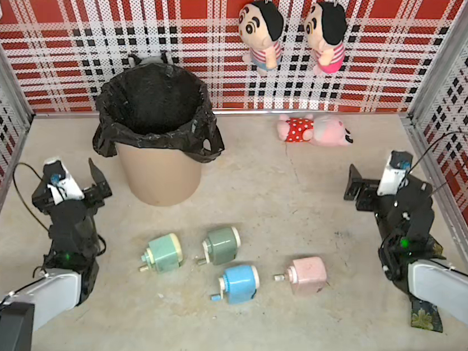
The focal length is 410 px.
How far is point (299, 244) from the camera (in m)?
0.966
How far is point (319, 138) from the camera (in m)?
1.109
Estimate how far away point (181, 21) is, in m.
1.044
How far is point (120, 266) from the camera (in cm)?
93.3
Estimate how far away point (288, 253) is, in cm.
97.1
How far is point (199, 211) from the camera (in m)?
1.028
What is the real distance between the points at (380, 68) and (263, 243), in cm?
61.6
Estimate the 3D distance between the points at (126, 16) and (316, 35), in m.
0.468
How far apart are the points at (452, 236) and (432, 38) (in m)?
0.510
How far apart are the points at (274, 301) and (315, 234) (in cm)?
19.9
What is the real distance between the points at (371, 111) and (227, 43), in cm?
51.2
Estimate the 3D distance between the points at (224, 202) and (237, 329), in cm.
31.2
